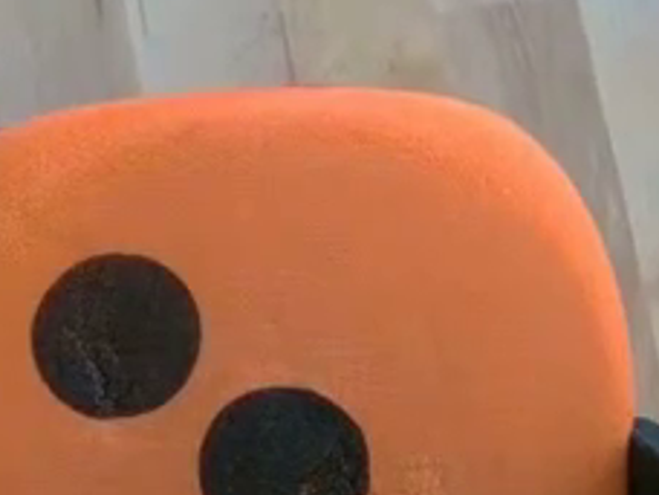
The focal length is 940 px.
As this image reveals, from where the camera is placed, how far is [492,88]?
0.293 m

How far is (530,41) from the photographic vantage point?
11.64 inches

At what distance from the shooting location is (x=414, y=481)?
9.6cm

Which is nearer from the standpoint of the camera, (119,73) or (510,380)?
(510,380)

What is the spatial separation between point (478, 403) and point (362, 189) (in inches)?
0.97

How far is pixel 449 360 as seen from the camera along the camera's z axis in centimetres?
9.7

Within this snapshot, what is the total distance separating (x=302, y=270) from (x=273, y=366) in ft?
0.033

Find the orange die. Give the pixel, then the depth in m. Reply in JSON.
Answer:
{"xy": [270, 455], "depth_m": 0.093}

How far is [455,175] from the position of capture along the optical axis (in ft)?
0.323

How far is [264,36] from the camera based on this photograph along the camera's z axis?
28.8cm

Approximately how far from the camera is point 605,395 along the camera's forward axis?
10.0 cm

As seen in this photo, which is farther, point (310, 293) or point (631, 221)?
point (631, 221)

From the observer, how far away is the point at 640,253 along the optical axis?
29.0 centimetres

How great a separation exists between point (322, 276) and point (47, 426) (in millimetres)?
31

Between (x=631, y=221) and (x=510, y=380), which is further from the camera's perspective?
(x=631, y=221)

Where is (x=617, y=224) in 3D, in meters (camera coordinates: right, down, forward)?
(0.083, -0.006, 0.291)

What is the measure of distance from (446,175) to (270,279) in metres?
0.021

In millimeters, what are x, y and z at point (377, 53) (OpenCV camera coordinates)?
(13, -58, 291)
